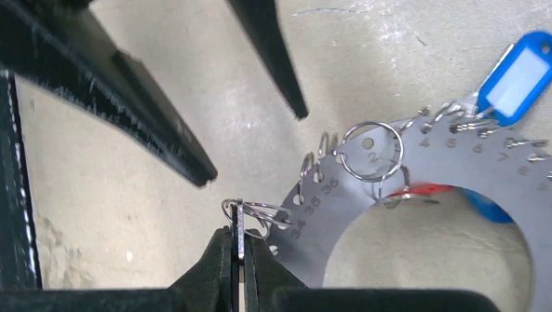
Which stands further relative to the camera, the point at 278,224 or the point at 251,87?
the point at 251,87

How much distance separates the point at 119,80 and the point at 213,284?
0.208 ft

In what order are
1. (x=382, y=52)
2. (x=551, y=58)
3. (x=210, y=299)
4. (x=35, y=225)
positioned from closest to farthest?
(x=210, y=299), (x=551, y=58), (x=382, y=52), (x=35, y=225)

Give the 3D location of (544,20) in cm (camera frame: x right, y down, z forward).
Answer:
(12.2, -6.2, 19.4)

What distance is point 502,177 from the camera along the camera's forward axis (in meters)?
0.163

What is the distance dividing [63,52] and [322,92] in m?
0.157

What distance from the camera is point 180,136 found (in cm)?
13.5

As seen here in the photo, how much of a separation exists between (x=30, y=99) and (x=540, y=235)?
0.364 meters

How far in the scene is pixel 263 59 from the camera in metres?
0.122

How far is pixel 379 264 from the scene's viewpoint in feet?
0.703

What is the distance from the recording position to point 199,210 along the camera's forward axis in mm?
258

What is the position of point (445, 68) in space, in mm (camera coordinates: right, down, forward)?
(84, -44, 208)

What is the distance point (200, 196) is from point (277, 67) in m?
0.152

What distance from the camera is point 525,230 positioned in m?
0.165

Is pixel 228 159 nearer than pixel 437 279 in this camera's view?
No

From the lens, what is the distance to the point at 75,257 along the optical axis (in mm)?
298

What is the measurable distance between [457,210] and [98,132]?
245 millimetres

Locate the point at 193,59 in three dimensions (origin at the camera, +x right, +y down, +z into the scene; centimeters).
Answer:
(-5.6, -6.5, 26.7)

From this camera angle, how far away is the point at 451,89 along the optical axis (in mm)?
207

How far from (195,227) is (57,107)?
164 millimetres

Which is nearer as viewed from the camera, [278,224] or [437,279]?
[278,224]

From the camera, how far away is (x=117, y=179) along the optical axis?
286 mm

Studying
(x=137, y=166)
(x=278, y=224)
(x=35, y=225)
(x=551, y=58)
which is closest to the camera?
(x=278, y=224)
